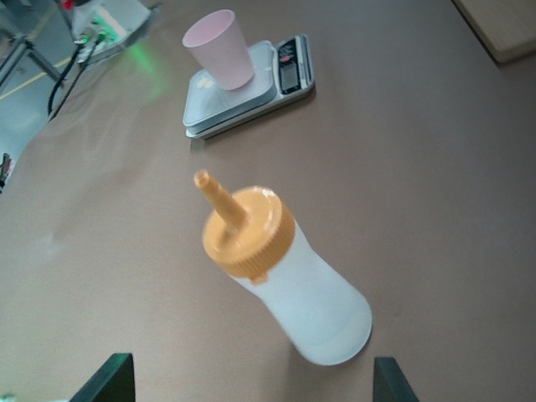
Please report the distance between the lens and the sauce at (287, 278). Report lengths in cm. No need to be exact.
24 cm
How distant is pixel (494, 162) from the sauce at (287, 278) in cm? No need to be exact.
24 cm
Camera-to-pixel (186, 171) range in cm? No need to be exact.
58 cm
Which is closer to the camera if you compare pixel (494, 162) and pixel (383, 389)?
pixel (383, 389)
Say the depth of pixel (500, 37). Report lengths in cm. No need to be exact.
44 cm
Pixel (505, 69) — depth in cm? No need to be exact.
42 cm
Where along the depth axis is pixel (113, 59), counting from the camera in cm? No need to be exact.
103 cm
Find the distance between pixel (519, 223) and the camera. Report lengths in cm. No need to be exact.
32 cm
